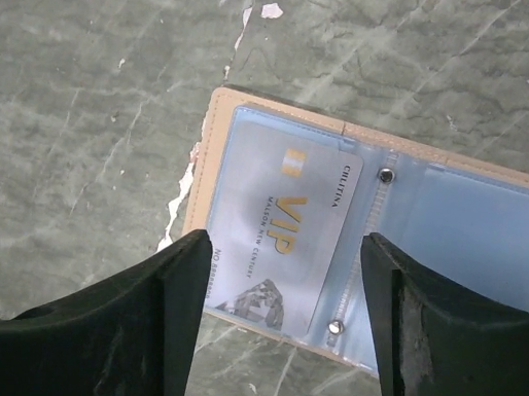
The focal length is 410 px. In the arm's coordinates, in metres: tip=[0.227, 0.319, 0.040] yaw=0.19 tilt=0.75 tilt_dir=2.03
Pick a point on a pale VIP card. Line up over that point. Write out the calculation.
Pale VIP card: pixel (285, 188)
Spot straight below the gripper: (305, 223)
Offset right in the image ≈ -0.009 m
Offset up in the image ≈ 0.014 m
Image right, in the arm's axes = (cos(yaw), sin(yaw)) = (cos(0.19), sin(0.19)) = (0.982, 0.189)
Image up, in the arm's axes = (-sin(yaw), cos(yaw)) = (-0.189, 0.982)
Move = offset right × image right + offset up × image up = -0.009 × (0.982, 0.189) + 0.014 × (-0.189, 0.982) = (-0.011, 0.012) m
Target = tip + move = (0.227, 0.319) + (-0.011, 0.012) = (0.216, 0.331) m
Distance to move = √((-0.011)² + 0.012²) = 0.016 m
Lined up before the move (within 0.02 m)? 0.016 < 0.02, so yes
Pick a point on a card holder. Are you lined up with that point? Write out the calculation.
Card holder: pixel (500, 229)
Spot straight below the gripper: (305, 223)
Offset right in the image ≈ 0.076 m
Offset up in the image ≈ 0.001 m
Image right, in the arm's axes = (cos(yaw), sin(yaw)) = (cos(0.19), sin(0.19)) = (0.982, 0.189)
Image up, in the arm's axes = (-sin(yaw), cos(yaw)) = (-0.189, 0.982)
Move = offset right × image right + offset up × image up = 0.076 × (0.982, 0.189) + 0.001 × (-0.189, 0.982) = (0.074, 0.015) m
Target = tip + move = (0.227, 0.319) + (0.074, 0.015) = (0.301, 0.334) m
Distance to move = √(0.074² + 0.015²) = 0.076 m
Lined up (within 0.02 m)? 0.076 ≥ 0.02, so no
